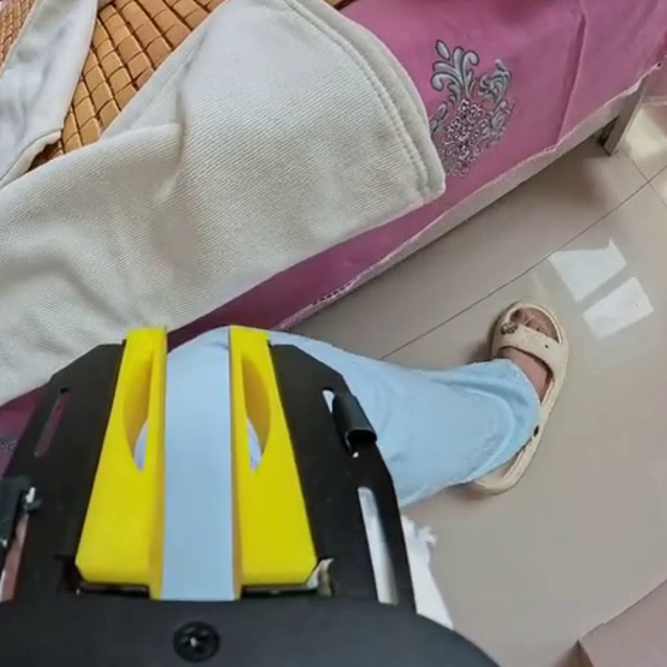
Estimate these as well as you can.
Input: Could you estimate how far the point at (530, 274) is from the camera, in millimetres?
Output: 645 millimetres
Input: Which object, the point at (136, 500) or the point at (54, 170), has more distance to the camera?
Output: the point at (54, 170)
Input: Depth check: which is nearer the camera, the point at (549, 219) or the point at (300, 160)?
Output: the point at (300, 160)
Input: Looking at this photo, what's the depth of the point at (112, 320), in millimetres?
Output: 262 millimetres
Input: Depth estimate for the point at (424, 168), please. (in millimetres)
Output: 252 millimetres
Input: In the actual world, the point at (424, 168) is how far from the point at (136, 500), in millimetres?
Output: 254 millimetres
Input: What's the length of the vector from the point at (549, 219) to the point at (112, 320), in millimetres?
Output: 699 millimetres
